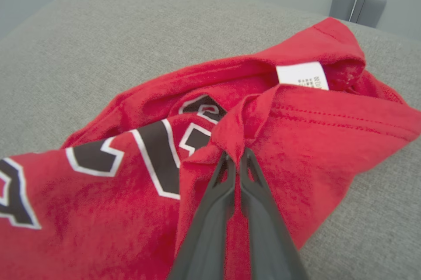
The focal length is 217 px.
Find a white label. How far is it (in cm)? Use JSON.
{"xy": [303, 75], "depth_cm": 12.0}
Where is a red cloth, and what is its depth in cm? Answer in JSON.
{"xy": [321, 125], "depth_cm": 11.8}
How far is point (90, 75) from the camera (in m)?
0.224
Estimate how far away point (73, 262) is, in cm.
10.7
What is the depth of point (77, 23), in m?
0.291
